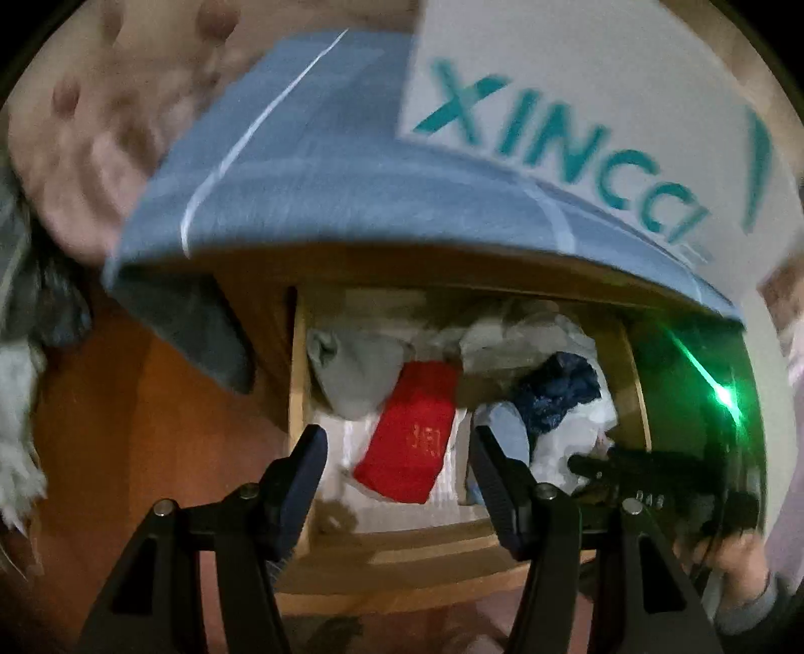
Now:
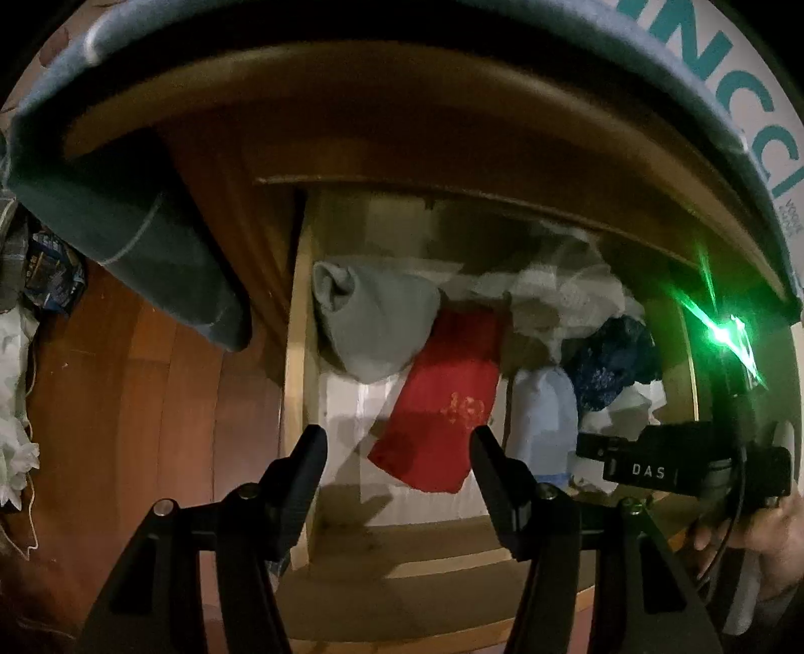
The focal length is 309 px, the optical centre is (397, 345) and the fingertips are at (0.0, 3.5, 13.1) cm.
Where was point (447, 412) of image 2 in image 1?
[411, 440]
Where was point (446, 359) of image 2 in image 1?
[411, 399]
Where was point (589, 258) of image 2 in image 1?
[532, 308]
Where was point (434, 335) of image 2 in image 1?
[401, 381]
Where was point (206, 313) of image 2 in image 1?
[223, 364]
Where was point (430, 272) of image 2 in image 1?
[396, 333]
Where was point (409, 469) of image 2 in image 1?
[386, 485]
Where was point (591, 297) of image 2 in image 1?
[532, 340]
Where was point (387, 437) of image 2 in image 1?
[367, 461]
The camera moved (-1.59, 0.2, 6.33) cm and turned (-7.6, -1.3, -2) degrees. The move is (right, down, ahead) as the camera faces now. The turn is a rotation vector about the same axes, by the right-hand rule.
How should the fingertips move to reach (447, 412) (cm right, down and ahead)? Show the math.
Match in image 1: (411, 440)
Lens distortion: small
Without the rotation = (411, 440) rotated by (7.6, 1.3, 2) degrees = (415, 397)
Parallax in x = 415 - 447 = -32 px
Pixels from centre = 415 - 397 = 18 px
Depth = (focal length · move right - pixels from centre · move ahead) / parallax = (309 · (-1.59) - 18 · 6.33) / (-32) = (-491.31 - 113.94) / (-32) = -605.25 / (-32) = 18.9 cm
Right of the camera ≈ 3.2 cm
Down from the camera ≈ 4.2 cm
From the fingertips = (right, down, depth) - fingertips = (3.2, 4.2, 18.9) - (0.0, 3.5, 13.1) = (3.2, 0.7, 5.8) cm
Would the fingertips close on that exact spot? no
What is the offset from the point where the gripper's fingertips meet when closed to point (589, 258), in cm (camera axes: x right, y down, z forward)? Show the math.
Match in image 1: (532, 308)
Lens distortion: too large to triangulate
Estimated depth ≈ 22.2 cm
Right of the camera ≈ 16.7 cm
Down from the camera ≈ -7.5 cm
From the fingertips = (right, down, depth) - fingertips = (16.7, -7.5, 22.2) - (0.0, 3.5, 13.1) = (16.7, -11.0, 9.1) cm
Would the fingertips close on that exact spot? no
